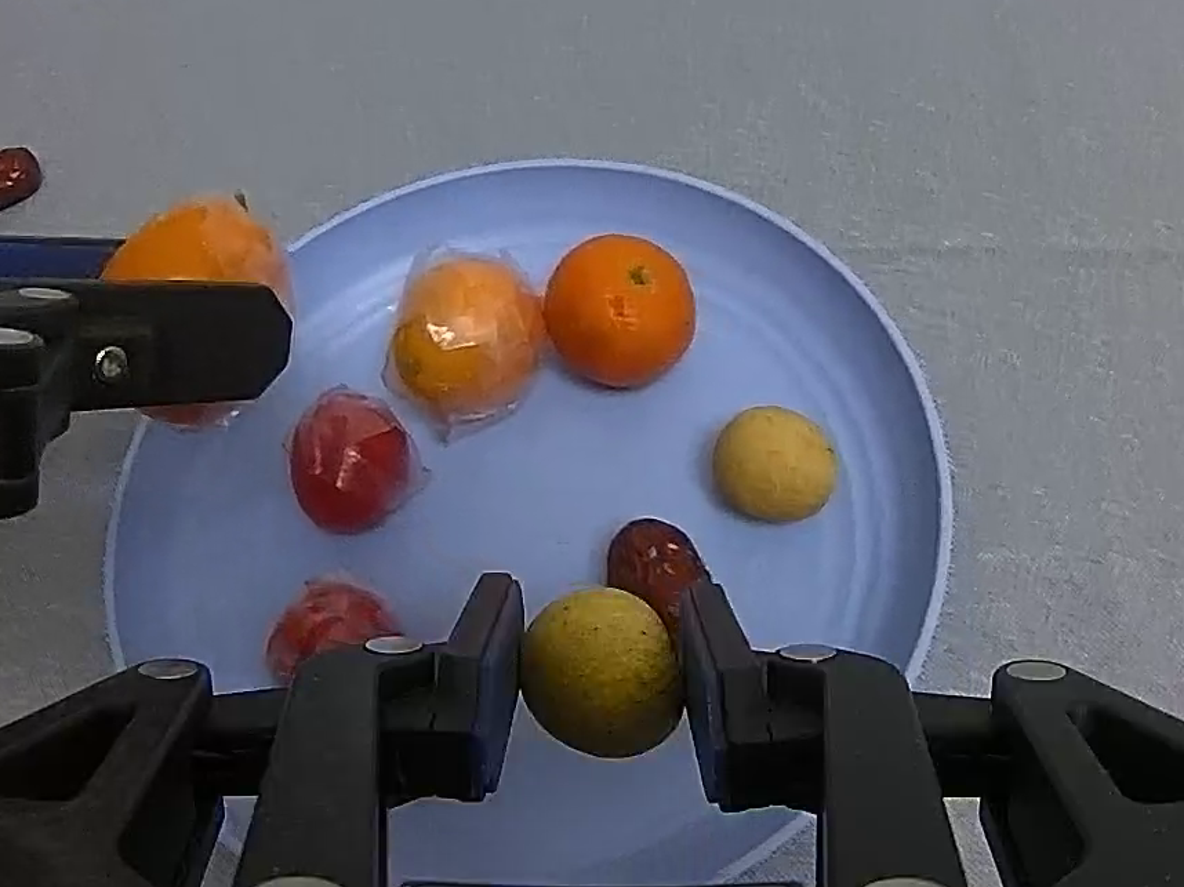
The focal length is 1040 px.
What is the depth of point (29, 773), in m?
0.07
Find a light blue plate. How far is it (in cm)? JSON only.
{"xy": [210, 544], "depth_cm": 25.4}
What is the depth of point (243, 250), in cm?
17.1
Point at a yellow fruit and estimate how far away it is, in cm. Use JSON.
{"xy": [600, 675], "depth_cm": 12.3}
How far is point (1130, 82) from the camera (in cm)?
30.7
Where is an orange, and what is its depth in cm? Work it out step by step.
Location: (616, 301)
Edge pixels: (619, 235), (619, 386)
Size in pixels = 386 − 235 = 151 px
Physical size ≈ 3.7 cm
Distance = focal length × physical size ÷ size in pixels = 1040 × 3.7 ÷ 151 = 25.5 cm
